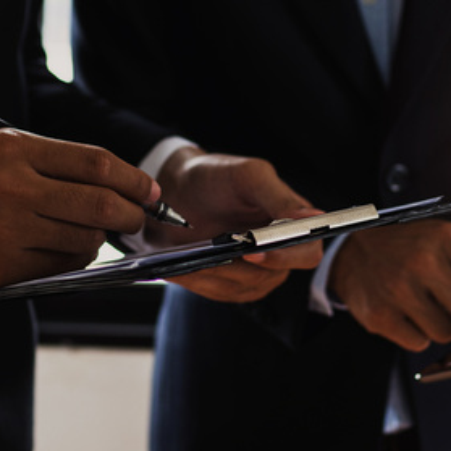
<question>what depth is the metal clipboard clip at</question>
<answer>43.6 centimeters</answer>
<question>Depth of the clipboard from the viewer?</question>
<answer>42.1 centimeters</answer>
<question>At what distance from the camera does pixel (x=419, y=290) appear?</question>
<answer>65.8 centimeters</answer>
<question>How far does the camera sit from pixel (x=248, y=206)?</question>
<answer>63.7 centimeters</answer>
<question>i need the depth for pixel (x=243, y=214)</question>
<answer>63.9 centimeters</answer>
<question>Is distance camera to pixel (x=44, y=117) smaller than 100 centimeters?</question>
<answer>Yes</answer>
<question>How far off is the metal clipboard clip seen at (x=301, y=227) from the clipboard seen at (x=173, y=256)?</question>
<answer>6.4 centimeters</answer>
